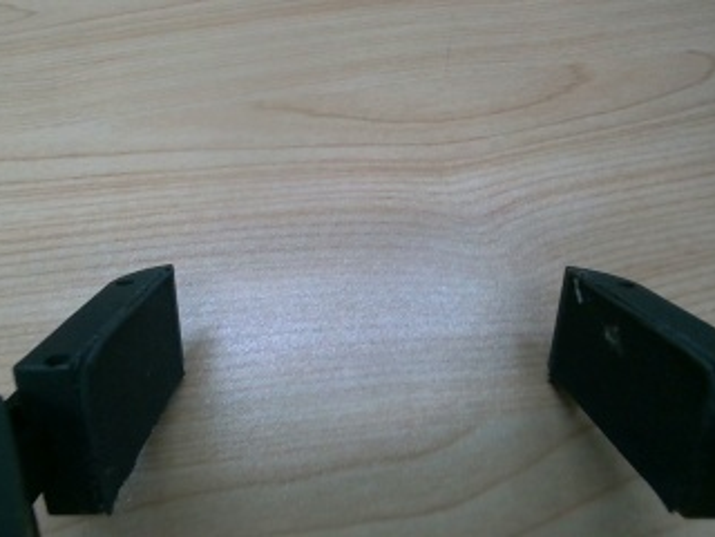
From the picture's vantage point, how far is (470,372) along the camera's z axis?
105 millimetres

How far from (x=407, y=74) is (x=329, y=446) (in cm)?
10.8

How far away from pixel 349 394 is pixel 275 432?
17 mm

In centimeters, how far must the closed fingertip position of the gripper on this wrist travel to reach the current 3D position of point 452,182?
4.1

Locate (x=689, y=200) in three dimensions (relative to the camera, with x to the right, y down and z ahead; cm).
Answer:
(8.5, -1.8, 13.1)

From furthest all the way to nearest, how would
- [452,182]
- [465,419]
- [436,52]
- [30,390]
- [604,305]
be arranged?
[436,52]
[452,182]
[465,419]
[604,305]
[30,390]

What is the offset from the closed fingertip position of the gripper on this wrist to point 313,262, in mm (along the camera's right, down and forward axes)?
(-11, -9, 0)

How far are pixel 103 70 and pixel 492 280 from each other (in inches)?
4.95

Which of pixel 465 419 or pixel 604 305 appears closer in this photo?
pixel 604 305

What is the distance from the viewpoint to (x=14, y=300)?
103 millimetres

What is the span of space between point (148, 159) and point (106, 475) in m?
0.087

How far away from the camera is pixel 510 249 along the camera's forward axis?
120 mm

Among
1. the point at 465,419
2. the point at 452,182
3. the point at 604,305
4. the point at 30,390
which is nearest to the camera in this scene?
the point at 30,390

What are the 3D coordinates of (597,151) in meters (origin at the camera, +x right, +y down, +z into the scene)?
(0.065, -0.032, 0.137)

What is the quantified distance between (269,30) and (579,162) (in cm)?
10.0

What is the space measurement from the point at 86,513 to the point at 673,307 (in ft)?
0.295

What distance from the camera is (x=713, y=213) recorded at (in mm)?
130

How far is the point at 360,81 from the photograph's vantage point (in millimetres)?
143

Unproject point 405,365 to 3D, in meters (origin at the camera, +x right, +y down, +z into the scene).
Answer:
(0.010, 0.021, 0.105)

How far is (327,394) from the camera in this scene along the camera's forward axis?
100 mm

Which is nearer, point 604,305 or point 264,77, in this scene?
point 604,305

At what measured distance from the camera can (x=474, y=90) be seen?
145mm

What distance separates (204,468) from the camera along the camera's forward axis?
0.092 metres

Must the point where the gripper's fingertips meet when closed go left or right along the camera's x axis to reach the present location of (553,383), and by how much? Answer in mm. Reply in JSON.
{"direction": "right", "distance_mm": 41}

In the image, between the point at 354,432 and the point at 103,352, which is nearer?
the point at 103,352

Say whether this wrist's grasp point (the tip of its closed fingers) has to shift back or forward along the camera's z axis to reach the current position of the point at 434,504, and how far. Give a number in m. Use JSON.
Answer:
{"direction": "back", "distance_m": 0.021}

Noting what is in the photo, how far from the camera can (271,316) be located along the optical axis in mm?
107
